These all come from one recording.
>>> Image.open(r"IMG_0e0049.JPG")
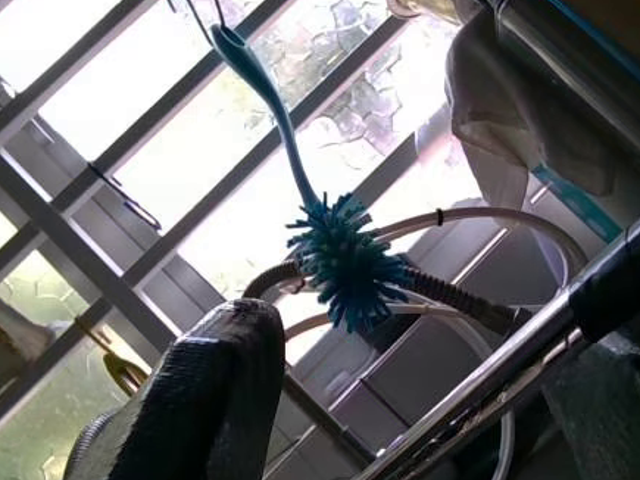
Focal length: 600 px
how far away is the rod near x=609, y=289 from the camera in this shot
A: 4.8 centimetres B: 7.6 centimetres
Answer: B
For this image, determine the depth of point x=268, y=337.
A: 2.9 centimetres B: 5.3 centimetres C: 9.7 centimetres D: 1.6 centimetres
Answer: C
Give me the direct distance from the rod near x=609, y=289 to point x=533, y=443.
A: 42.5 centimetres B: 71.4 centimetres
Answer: A
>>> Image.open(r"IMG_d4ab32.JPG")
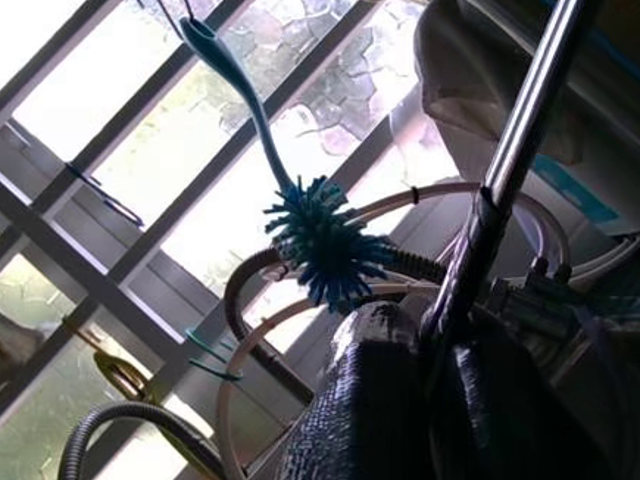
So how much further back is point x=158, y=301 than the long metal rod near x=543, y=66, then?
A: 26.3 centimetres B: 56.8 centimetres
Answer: B
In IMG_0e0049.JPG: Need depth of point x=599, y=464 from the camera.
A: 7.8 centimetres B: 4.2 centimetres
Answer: A
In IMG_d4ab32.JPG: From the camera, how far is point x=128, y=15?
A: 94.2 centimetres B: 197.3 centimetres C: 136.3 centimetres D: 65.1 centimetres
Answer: D
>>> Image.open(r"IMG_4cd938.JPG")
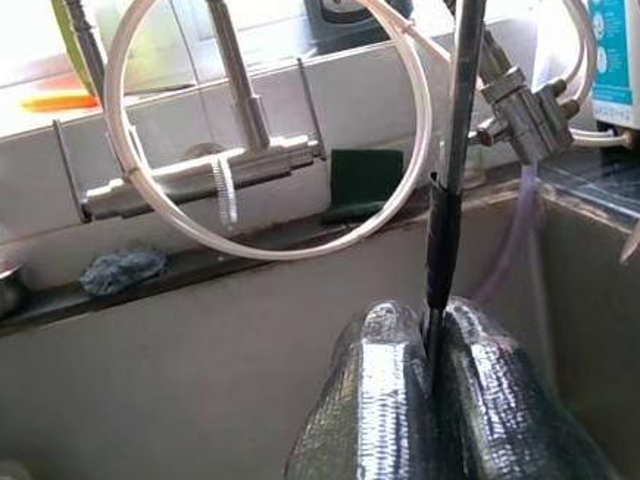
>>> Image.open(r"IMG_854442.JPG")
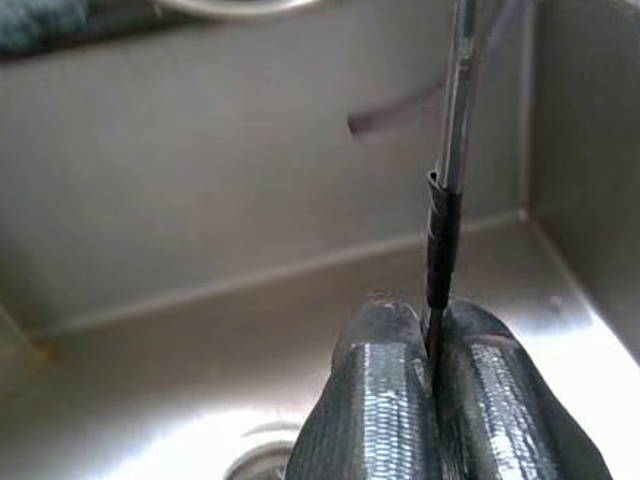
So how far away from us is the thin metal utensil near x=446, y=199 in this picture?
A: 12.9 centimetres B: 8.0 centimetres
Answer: B
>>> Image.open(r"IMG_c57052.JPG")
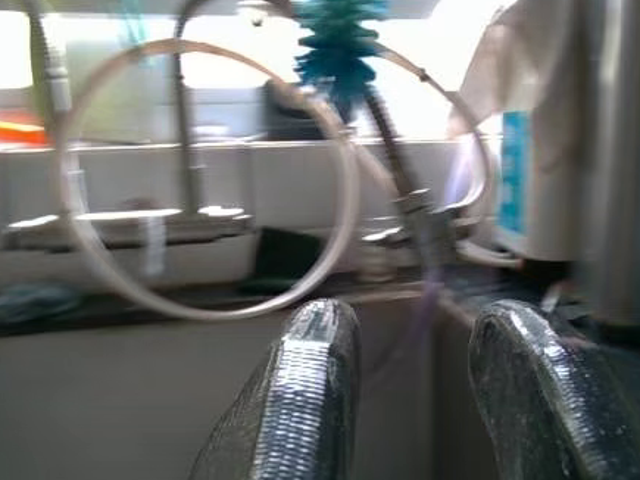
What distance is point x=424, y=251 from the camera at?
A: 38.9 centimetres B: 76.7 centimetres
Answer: A
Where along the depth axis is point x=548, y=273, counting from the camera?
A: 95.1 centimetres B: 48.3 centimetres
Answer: B
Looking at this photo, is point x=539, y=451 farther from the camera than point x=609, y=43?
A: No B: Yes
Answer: A
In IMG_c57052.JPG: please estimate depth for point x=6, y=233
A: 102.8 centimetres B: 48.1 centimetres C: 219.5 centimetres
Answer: B
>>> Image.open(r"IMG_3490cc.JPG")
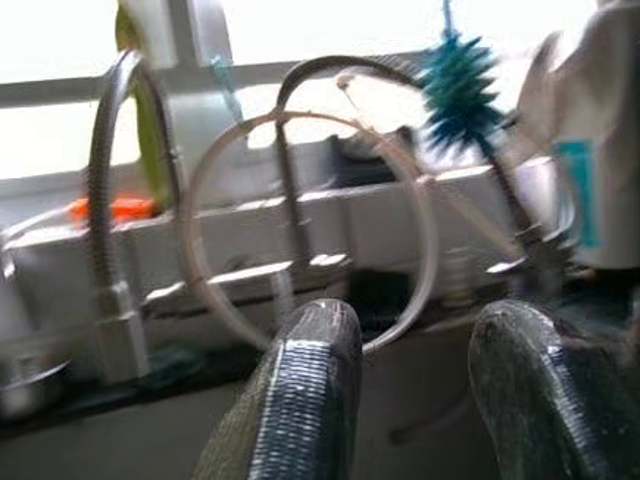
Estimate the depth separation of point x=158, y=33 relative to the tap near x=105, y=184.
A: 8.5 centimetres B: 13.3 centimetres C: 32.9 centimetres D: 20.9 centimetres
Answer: D
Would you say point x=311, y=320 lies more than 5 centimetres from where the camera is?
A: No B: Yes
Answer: B
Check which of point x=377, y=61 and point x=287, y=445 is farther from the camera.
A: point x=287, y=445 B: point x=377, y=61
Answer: B
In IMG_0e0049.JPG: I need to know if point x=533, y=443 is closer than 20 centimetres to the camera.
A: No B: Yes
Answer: A
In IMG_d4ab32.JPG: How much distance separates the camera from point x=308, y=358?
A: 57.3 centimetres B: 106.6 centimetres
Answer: A
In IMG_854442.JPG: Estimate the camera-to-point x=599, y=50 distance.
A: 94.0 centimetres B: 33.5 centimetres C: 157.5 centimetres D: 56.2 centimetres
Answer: B
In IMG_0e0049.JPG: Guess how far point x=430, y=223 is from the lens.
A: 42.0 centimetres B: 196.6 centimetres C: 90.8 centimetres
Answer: A
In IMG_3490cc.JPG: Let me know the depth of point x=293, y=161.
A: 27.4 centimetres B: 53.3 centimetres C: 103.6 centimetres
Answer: B
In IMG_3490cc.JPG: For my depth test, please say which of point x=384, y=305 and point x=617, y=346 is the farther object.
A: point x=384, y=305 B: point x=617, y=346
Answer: A
